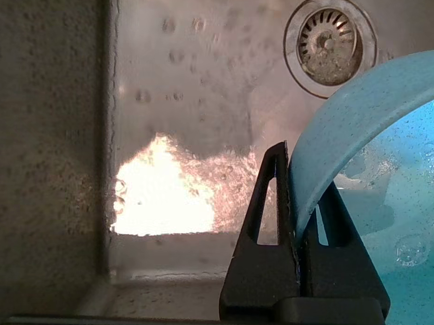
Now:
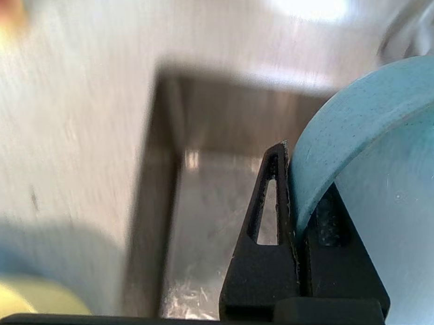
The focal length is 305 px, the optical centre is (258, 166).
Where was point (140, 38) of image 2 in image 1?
out of view
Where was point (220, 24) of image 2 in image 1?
out of view
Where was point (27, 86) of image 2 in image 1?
out of view
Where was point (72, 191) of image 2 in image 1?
out of view
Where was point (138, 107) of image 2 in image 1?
out of view
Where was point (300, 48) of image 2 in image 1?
out of view
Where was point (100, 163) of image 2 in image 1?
out of view
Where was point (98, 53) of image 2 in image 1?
out of view
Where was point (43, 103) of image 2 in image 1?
out of view
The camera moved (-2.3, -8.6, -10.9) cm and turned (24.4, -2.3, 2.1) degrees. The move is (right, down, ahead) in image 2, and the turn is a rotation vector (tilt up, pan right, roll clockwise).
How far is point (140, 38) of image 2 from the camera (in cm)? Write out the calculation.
In image 1: out of view, so can't triangulate
Depth ≈ 26.7 cm
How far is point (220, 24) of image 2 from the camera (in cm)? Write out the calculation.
In image 1: out of view, so can't triangulate
Depth ≈ 29.1 cm
